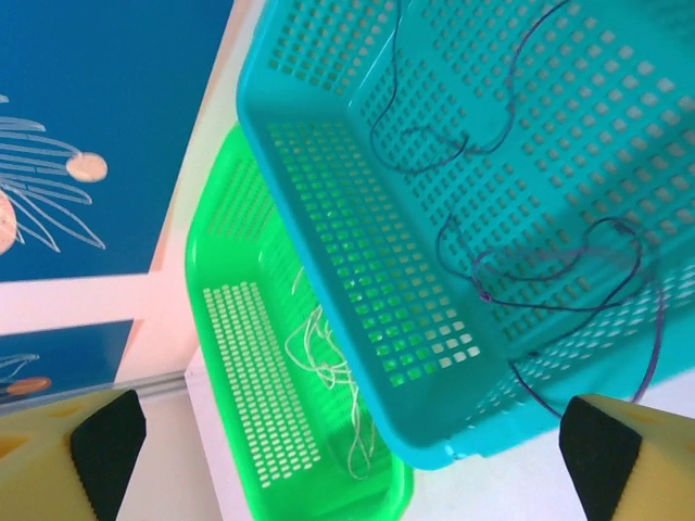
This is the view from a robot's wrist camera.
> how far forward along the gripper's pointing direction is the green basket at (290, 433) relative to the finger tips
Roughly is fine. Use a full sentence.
The gripper's remaining advance to be level with the green basket at (290, 433) is 27 cm.
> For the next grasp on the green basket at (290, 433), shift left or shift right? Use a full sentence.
To bring the tool in line with the green basket at (290, 433), nudge it left.
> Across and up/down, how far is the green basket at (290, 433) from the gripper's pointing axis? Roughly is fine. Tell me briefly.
Go 7 cm to the left and 32 cm down.
